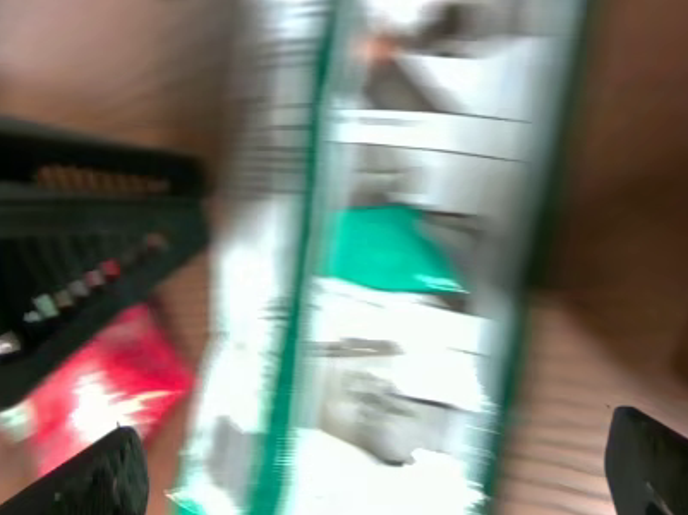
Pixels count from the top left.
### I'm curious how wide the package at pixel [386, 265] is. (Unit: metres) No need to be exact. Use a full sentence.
The width of the package at pixel [386, 265] is 0.02 metres.

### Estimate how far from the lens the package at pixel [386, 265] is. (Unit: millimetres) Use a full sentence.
The package at pixel [386, 265] appears at a camera distance of 144 millimetres.

